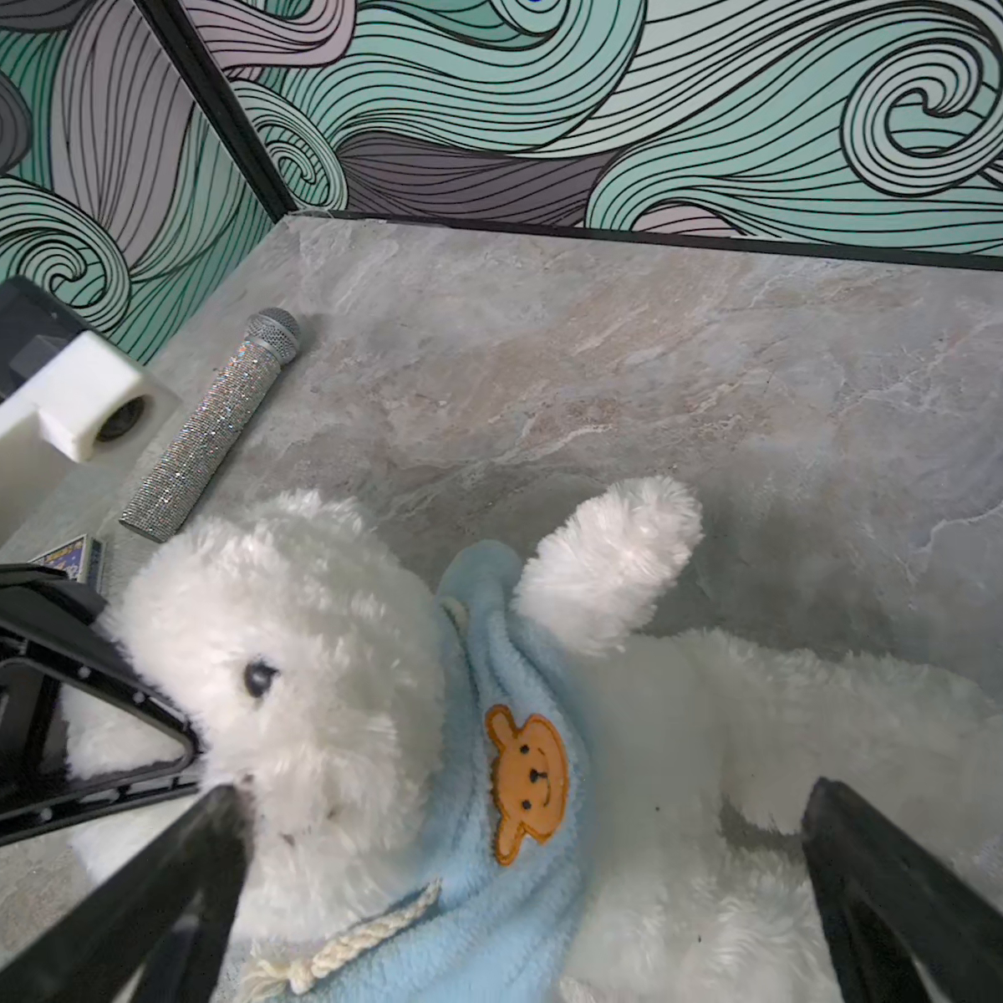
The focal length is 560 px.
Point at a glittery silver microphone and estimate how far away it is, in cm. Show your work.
Position in the image: (169, 492)
Edge pixels: (141, 534), (289, 313)
Apparent size = sqrt((289 - 141)^2 + (534 - 313)^2) = 266 px
Actual size: about 22.6 cm
Depth = focal length * actual size / apparent size = 560 * 22.6 / 266 = 47.6 cm
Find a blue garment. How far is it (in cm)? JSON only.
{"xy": [486, 949], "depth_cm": 15.0}
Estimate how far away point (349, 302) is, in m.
0.597
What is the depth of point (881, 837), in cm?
7.8
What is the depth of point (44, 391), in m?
0.158
